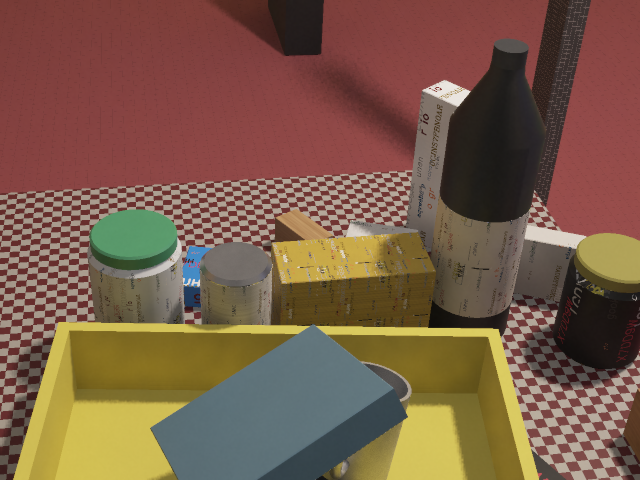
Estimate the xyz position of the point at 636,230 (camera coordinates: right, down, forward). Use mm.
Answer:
(750, -23, 2304)

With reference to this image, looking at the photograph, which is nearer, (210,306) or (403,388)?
(403,388)

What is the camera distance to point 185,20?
3179 mm

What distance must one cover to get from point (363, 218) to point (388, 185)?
84 millimetres

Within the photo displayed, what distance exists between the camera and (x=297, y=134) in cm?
260.2

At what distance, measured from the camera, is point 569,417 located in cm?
91.5

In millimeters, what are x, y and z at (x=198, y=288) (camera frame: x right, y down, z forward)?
(-126, 50, 1005)

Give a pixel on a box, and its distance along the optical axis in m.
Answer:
(352, 282), 0.913 m

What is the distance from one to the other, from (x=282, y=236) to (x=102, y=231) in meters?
0.265

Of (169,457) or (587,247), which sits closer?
(169,457)

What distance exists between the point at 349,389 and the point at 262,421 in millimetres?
71

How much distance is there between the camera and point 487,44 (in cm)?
313.4

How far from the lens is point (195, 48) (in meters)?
3.009

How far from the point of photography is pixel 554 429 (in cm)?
90.1

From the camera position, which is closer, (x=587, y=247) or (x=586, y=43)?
(x=587, y=247)

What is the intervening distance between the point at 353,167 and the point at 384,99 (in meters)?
0.394

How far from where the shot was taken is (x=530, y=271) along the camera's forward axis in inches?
41.05

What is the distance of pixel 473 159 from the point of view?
2.846ft
